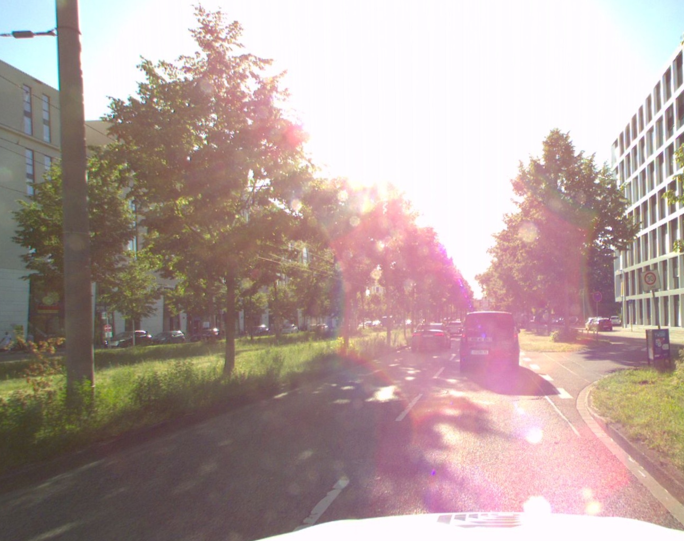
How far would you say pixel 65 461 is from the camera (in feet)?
20.4

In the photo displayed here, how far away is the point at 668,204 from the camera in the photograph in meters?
10.3

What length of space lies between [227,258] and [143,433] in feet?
13.6

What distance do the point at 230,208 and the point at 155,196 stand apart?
1.95 metres

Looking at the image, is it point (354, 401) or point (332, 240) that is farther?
point (332, 240)

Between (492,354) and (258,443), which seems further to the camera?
(492,354)

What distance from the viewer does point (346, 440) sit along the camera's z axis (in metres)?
6.68

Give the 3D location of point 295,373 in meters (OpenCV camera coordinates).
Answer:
(-1.01, 2.52, 13.28)

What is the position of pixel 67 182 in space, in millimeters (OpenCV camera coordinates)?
(-3803, -1218, 8947)

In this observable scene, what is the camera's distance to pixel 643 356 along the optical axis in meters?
17.6

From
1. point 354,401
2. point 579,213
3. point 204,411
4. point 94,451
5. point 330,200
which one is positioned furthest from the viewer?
point 579,213

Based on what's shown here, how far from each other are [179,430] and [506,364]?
8.86 m

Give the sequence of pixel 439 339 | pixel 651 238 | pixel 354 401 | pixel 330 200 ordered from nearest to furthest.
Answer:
pixel 354 401
pixel 330 200
pixel 439 339
pixel 651 238

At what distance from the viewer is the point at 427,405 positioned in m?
8.94

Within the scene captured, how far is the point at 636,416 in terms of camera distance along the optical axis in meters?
6.16

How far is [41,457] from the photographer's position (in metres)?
6.16

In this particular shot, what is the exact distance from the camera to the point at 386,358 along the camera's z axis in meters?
20.5

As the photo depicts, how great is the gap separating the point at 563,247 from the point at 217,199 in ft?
71.6

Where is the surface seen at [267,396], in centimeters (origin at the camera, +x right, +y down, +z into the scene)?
(-138, 251, 1091)

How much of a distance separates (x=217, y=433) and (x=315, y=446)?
183cm

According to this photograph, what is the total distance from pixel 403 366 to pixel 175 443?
10.3 meters

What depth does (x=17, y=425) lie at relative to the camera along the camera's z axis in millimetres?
6423

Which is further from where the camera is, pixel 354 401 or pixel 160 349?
pixel 160 349
